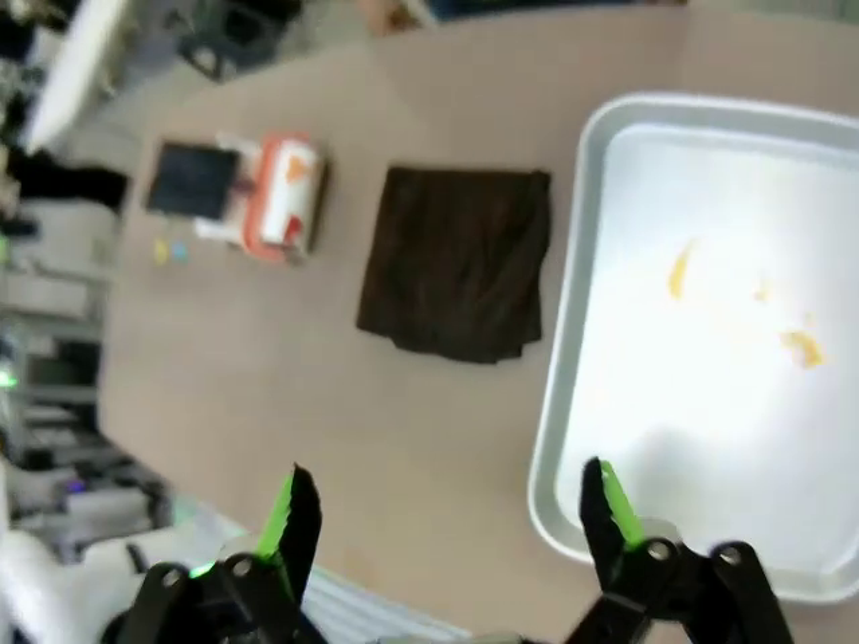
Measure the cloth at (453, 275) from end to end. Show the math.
Physical size ≈ 16.5 cm
Edges: (447, 357), (461, 170)
Size in pixels = sqrt((461 - 447)^2 + (357 - 170)^2) = 188 px
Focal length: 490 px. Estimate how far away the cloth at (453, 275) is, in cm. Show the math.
Distance from the camera = focal length * physical size / size in pixels = 490 * 16.5 / 188 = 43.0 cm
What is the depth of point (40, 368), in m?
1.767
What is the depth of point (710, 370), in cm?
31.5
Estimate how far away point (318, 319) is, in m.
0.489
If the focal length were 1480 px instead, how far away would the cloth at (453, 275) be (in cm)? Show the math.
Distance from the camera = focal length * physical size / size in pixels = 1480 * 16.5 / 188 = 129.9 cm
